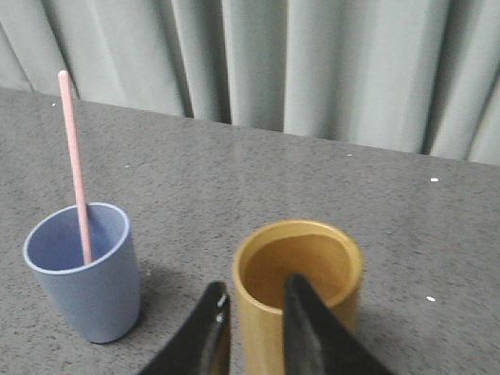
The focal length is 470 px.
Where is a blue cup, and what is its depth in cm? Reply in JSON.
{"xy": [97, 295], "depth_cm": 34.7}
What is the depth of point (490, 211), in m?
0.507
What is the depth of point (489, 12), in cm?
47.7
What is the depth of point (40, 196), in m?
0.574
